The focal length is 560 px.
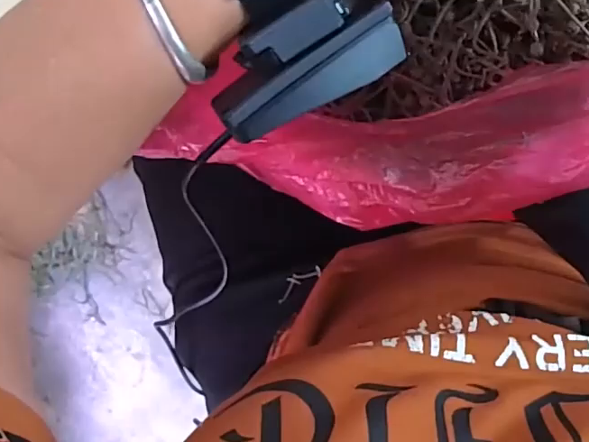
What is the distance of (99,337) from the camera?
1.005 meters

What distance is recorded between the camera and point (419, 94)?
11.20 inches

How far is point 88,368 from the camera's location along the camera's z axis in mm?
1017

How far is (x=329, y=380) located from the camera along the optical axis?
0.625ft

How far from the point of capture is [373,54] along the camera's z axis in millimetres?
191

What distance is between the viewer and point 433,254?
0.337 meters

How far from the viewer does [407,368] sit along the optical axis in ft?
0.660

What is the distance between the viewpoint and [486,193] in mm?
255

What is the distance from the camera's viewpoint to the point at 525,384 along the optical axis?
19.8cm
